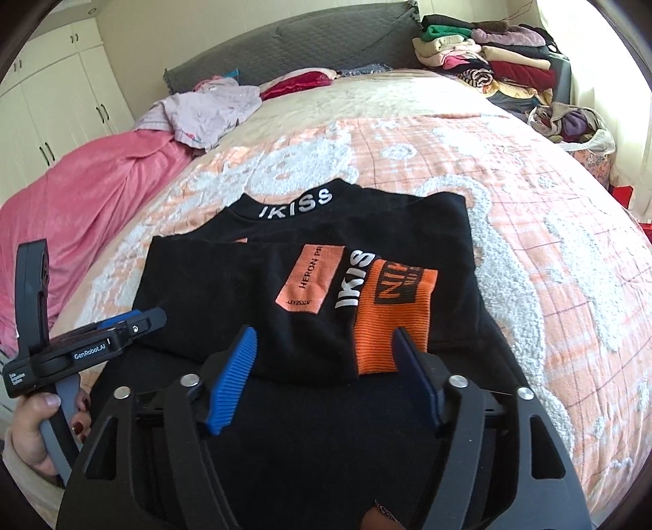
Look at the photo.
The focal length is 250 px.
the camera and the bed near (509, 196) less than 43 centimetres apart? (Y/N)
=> Y.
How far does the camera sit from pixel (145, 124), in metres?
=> 0.609 metres.
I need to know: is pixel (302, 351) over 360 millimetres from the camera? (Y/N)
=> N.
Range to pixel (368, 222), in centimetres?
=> 24.4 centimetres.
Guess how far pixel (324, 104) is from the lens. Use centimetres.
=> 76.6 centimetres.
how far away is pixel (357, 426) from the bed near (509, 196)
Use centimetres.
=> 30.7 centimetres.
